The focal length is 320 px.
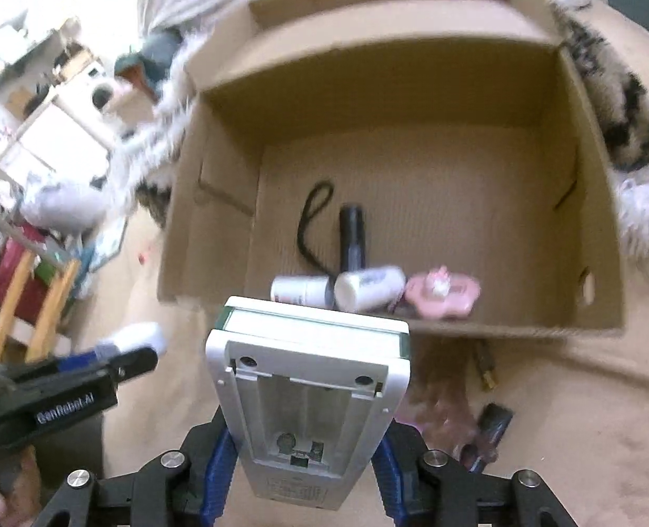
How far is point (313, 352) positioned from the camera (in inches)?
2.61

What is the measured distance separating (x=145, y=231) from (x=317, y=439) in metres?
1.480

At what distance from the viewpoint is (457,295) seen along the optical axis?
0.692ft

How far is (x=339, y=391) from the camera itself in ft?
0.239

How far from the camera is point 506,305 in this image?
0.214 m

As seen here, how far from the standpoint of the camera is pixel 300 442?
91mm

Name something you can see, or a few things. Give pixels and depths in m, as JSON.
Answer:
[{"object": "pink charm", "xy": [440, 289], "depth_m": 0.209}, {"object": "black flashlight", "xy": [353, 239], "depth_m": 0.256}, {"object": "cardboard box", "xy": [412, 83], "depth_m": 0.210}]

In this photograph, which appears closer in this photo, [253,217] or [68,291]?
[253,217]

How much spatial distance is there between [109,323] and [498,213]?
53.45 inches

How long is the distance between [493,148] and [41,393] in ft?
1.160

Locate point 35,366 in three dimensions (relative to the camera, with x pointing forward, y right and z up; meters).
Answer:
(0.153, -0.206, -0.063)

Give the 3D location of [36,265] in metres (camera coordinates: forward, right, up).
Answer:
(1.253, -1.557, 0.072)

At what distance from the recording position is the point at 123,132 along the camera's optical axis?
91.18 inches

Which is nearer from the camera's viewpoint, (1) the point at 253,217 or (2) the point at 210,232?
(2) the point at 210,232

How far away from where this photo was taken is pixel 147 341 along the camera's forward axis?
0.681 ft

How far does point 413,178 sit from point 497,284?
0.111 meters

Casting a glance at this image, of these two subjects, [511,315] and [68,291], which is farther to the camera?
[68,291]

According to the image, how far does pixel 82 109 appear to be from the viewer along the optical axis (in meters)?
1.915
